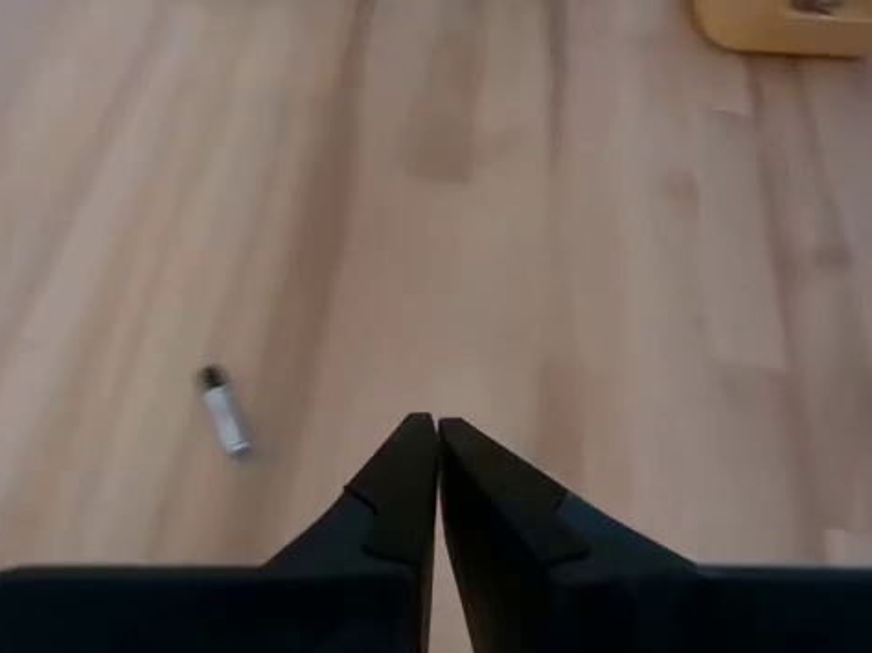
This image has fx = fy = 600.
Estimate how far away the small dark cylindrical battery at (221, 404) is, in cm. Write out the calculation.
Real size: about 4.3 cm
Endpoints: (207, 366), (240, 452)
Size in pixels = sqrt((240 - 207)^2 + (452 - 366)^2) = 92 px
Distance = focal length * real size / size in pixels = 600 * 4.3 / 92 = 28.0 cm
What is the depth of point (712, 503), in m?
0.28
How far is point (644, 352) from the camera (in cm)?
31.3
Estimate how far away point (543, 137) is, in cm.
37.1
